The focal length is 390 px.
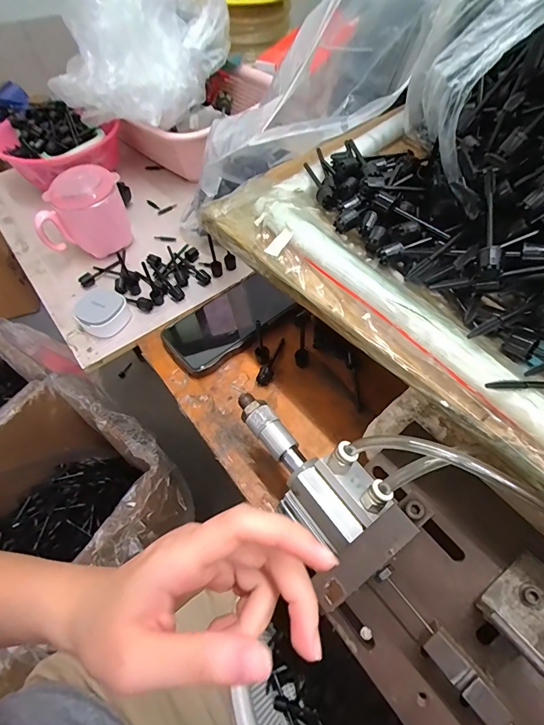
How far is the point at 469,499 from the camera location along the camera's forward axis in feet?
0.911

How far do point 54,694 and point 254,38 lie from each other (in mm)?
1086

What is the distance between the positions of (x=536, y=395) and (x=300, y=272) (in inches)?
6.83

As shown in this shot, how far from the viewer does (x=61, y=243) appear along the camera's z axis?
0.504 metres

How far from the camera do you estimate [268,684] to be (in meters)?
0.464

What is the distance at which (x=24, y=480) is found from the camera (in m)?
0.789

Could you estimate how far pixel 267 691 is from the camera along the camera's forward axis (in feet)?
1.513

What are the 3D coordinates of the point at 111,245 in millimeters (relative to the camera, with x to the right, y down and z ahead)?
(-222, -162, 534)

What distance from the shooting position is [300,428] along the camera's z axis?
37.6 cm

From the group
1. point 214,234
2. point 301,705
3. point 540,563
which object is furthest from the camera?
point 301,705

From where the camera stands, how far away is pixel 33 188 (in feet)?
1.943

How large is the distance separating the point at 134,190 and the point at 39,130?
0.476 feet

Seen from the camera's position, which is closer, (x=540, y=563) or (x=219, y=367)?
(x=540, y=563)

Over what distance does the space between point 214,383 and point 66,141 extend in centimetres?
43.8

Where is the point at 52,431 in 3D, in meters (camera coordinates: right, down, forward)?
(-0.447, 0.141, 0.784)

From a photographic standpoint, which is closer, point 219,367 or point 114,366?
point 219,367

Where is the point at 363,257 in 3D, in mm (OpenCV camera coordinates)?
(68, -79, 290)

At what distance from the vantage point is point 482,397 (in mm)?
219

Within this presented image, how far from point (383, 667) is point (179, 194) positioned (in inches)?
24.60

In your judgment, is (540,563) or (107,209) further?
(107,209)

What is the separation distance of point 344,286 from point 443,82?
140mm

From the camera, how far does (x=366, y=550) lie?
22.2cm

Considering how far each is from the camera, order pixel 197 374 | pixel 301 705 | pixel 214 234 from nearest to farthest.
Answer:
pixel 214 234 < pixel 197 374 < pixel 301 705
